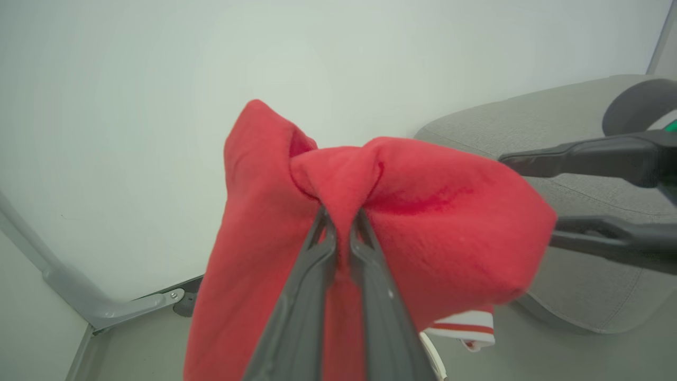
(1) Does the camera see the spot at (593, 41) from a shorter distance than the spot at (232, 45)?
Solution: Nope.
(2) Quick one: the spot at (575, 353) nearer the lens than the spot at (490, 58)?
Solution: Yep.
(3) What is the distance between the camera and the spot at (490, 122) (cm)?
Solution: The spot at (490, 122) appears at a camera distance of 58.5 centimetres.
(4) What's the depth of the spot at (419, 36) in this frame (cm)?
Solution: The depth of the spot at (419, 36) is 63.4 centimetres.
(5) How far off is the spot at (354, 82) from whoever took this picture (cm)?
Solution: The spot at (354, 82) has a depth from the camera of 62.3 centimetres.
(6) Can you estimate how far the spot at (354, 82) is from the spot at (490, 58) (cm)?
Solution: Measured in 3D, the distance from the spot at (490, 58) to the spot at (354, 82) is 45.4 centimetres.
